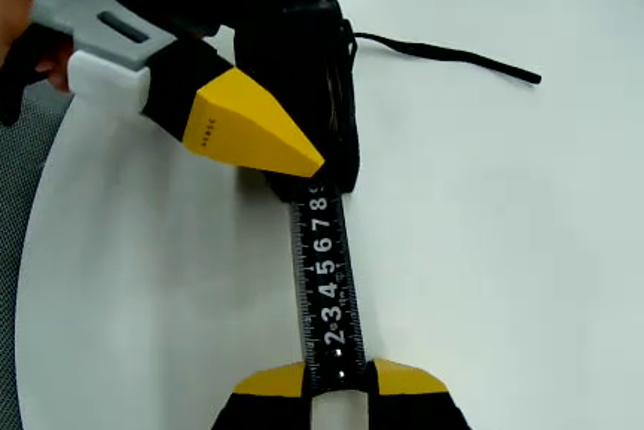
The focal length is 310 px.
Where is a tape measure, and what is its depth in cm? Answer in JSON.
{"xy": [327, 307], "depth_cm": 11.5}
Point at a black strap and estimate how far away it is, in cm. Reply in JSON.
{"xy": [414, 48], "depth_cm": 19.4}
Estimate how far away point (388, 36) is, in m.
0.209
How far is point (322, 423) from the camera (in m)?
0.114
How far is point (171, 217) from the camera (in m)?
0.158
